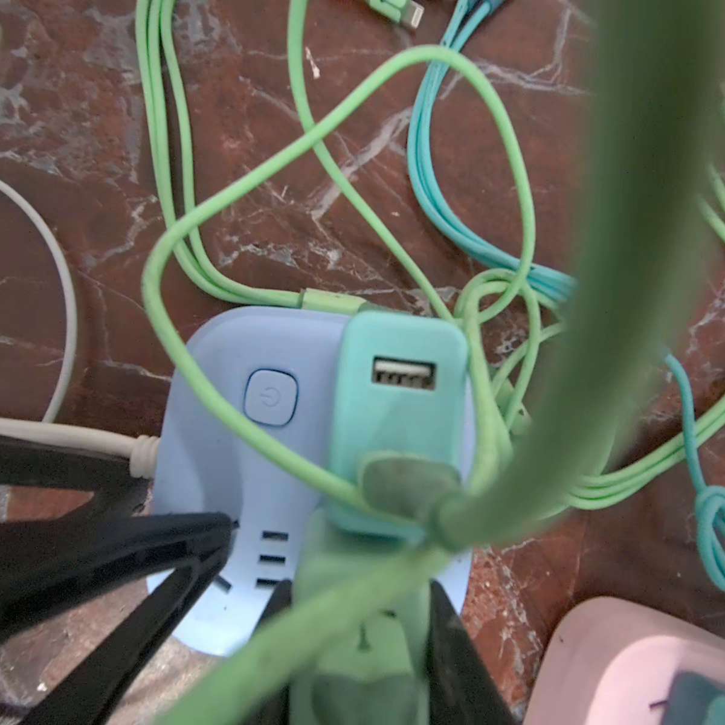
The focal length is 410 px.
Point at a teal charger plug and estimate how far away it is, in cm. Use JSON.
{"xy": [401, 381], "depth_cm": 8.0}
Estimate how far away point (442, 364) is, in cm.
8.0
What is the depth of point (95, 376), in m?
0.146
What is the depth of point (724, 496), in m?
0.144
